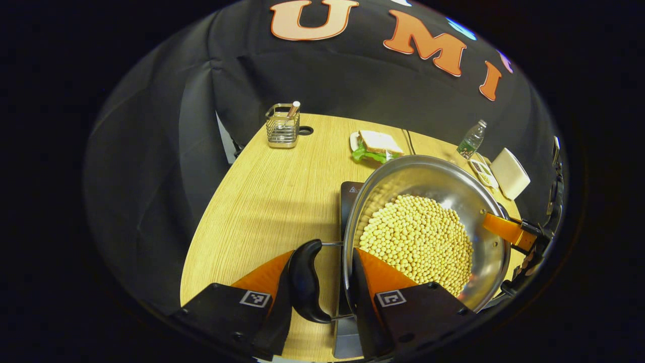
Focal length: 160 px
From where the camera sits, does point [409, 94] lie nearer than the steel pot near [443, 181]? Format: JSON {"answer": false}
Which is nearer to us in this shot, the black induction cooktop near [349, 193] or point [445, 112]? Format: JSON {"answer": "black induction cooktop near [349, 193]"}
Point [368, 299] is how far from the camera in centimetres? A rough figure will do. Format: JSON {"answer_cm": 6}
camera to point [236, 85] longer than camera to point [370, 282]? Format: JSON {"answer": true}
